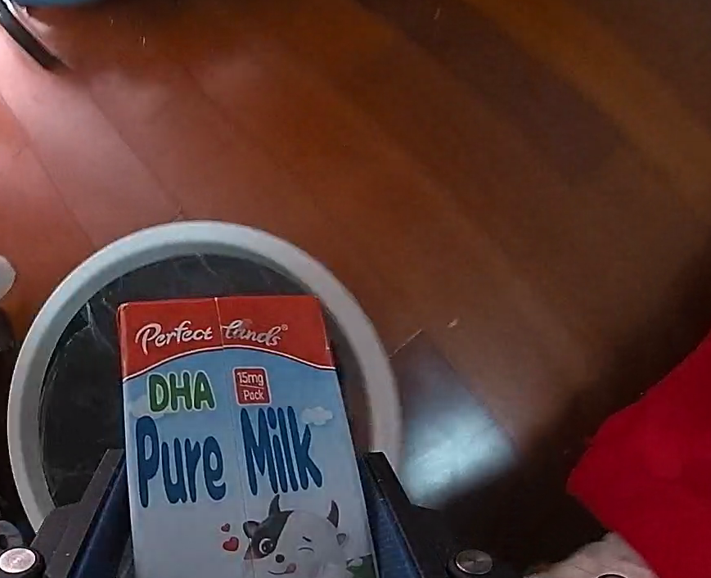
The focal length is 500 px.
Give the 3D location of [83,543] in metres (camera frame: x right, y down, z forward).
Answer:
(-0.047, 0.045, 0.072)

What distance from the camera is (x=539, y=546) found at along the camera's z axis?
0.475m

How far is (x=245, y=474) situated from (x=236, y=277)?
0.239 meters

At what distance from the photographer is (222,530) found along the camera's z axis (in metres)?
0.087

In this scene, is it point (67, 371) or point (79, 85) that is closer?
point (67, 371)

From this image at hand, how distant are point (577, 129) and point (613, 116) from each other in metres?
0.064

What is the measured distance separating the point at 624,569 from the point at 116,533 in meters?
0.281

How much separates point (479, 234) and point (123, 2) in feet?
2.242

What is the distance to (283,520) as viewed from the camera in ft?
0.303

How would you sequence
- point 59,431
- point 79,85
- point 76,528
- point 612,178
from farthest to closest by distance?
point 79,85
point 612,178
point 59,431
point 76,528

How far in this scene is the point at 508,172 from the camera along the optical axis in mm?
565

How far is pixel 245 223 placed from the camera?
0.582 m

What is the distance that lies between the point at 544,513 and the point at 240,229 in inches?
17.11

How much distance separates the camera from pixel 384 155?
584 millimetres

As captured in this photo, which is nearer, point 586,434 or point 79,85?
point 586,434

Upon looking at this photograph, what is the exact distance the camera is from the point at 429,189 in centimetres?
57.0

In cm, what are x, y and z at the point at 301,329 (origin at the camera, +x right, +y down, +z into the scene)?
(-1.3, 1.0, 12.1)

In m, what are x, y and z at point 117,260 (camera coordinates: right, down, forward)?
(-0.146, -0.020, 0.288)

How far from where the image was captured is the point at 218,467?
9.4 cm

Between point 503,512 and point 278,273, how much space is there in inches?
14.86

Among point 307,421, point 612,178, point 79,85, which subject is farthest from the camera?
point 79,85

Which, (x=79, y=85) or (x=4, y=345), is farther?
(x=79, y=85)

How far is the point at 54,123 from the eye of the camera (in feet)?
2.152
